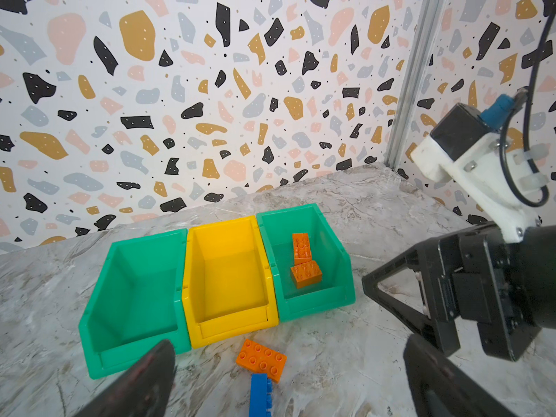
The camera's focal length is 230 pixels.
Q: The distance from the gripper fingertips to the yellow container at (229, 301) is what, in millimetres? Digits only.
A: 319
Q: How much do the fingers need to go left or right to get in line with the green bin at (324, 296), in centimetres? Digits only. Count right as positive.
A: 5.3
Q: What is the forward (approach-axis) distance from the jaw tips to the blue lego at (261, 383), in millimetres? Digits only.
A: 102
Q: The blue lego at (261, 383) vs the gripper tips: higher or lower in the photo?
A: lower
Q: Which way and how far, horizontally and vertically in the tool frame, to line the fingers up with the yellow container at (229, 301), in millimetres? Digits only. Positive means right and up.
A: (-99, -204)
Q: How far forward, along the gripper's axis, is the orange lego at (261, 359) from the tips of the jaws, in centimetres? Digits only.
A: 13.8
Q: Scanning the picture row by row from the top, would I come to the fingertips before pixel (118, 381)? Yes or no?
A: yes
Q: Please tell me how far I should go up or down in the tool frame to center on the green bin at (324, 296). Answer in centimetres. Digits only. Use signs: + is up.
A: -17.0
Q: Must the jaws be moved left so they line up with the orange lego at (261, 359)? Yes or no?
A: yes
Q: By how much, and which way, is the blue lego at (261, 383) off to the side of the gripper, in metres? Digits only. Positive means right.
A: -0.032
